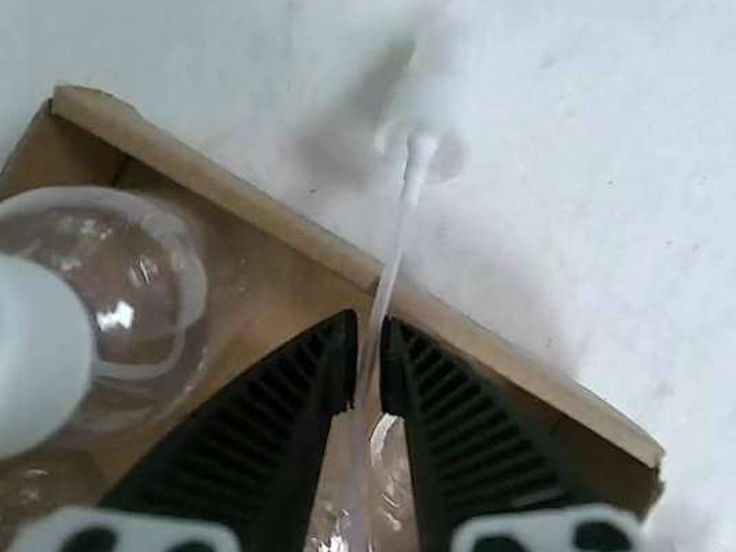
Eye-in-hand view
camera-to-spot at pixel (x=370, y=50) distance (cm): 18.5
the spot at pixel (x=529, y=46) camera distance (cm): 18.7
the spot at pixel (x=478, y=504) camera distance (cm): 8.6
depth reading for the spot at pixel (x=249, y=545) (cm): 8.1
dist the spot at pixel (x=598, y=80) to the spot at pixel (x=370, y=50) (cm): 7.1
